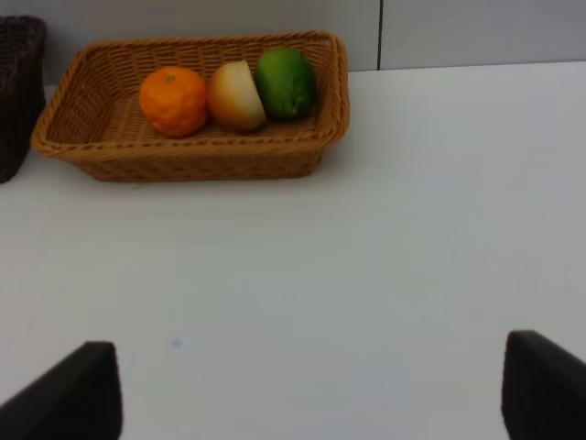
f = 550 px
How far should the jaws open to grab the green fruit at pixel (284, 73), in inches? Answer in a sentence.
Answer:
For the green fruit at pixel (284, 73), the width is 2.3 in.
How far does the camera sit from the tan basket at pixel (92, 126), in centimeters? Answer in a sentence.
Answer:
The camera sees the tan basket at pixel (92, 126) at a depth of 55.7 cm.
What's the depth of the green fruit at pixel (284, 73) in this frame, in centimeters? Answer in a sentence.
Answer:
From the lens, the green fruit at pixel (284, 73) is about 52.4 cm away.
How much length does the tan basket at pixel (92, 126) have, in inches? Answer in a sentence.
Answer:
The overall length of the tan basket at pixel (92, 126) works out to 10.9 in.
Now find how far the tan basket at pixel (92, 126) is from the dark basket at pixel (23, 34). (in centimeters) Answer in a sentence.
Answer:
The distance separating the dark basket at pixel (23, 34) and the tan basket at pixel (92, 126) is roughly 11.9 cm.
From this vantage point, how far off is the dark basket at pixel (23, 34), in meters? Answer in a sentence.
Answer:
Along the camera's viewing axis, the dark basket at pixel (23, 34) is 0.565 m out.
